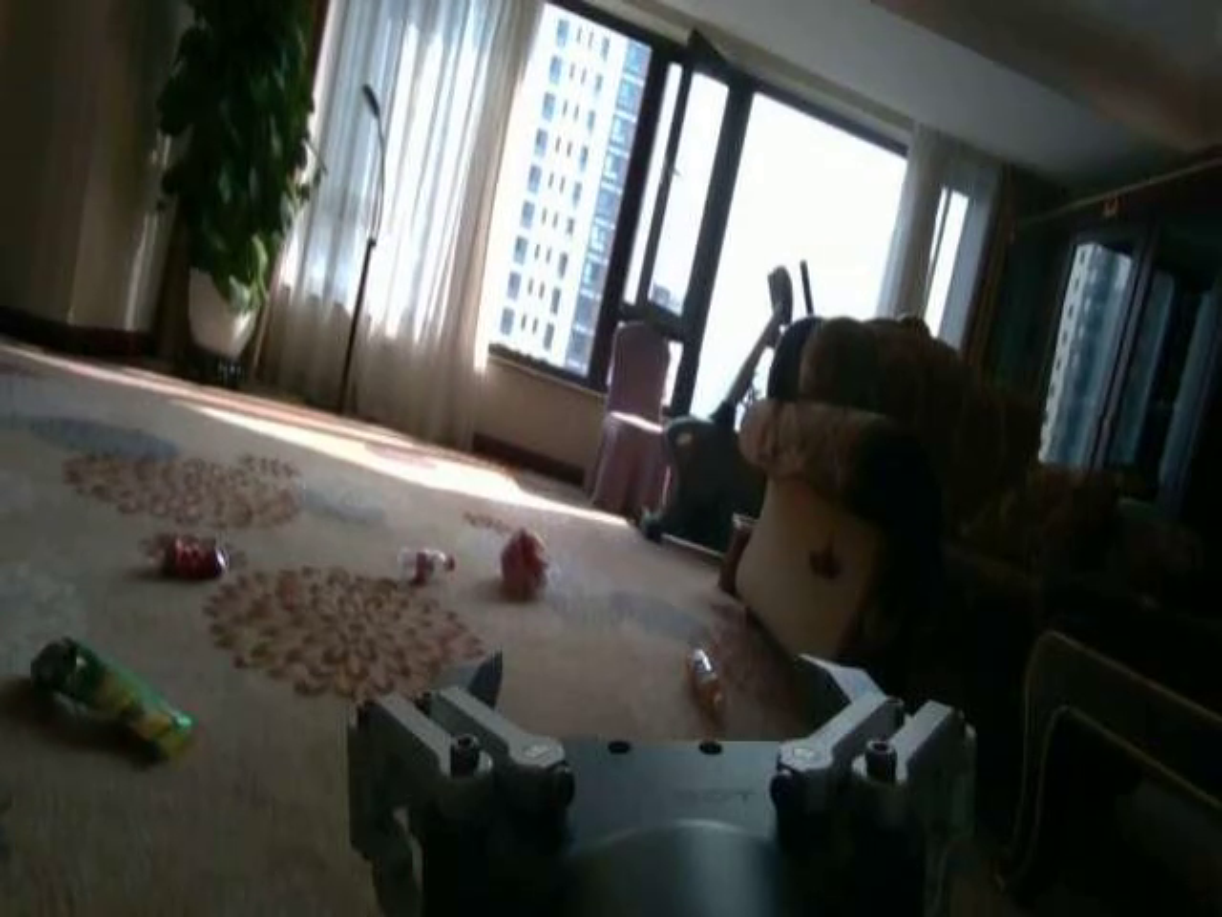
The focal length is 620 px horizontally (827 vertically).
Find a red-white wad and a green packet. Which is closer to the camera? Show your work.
Red-white wad: at (524, 560), depth ≈ 186.4 cm
Green packet: at (111, 692), depth ≈ 87.3 cm
Depths: 87.3 < 186.4
Closer to the camera: green packet
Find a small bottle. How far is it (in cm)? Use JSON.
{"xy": [424, 564], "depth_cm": 169.2}
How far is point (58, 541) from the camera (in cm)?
127.5
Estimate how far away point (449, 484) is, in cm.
288.3
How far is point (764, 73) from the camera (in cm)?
416.8
